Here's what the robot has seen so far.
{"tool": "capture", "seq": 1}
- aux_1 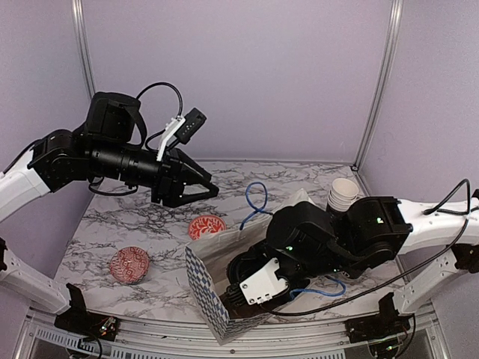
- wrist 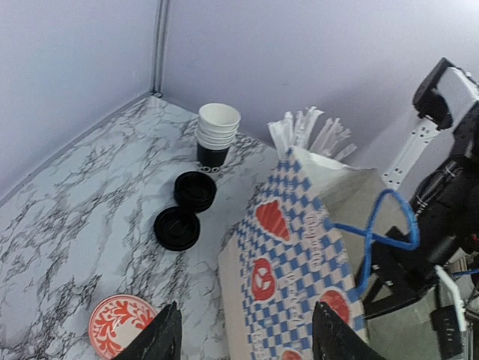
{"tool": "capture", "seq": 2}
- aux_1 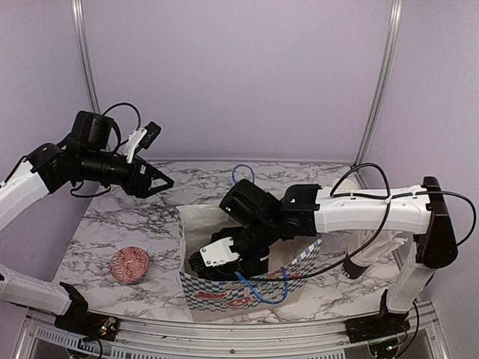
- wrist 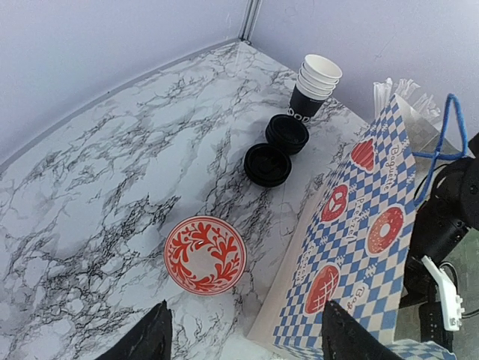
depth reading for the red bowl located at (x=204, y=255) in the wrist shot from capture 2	14.8 inches.
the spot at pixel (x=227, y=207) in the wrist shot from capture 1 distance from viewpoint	22.5 inches.
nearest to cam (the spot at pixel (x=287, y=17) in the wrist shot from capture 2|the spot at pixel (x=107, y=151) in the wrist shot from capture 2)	The spot at pixel (x=107, y=151) in the wrist shot from capture 2.
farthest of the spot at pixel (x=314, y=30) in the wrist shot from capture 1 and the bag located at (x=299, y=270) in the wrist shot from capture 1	The spot at pixel (x=314, y=30) in the wrist shot from capture 1.
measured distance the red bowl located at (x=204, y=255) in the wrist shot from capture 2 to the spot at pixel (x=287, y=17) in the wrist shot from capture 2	30.3 inches.
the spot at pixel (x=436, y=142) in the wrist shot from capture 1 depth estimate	23.6 inches.
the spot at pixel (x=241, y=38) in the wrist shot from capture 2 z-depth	32.6 inches.
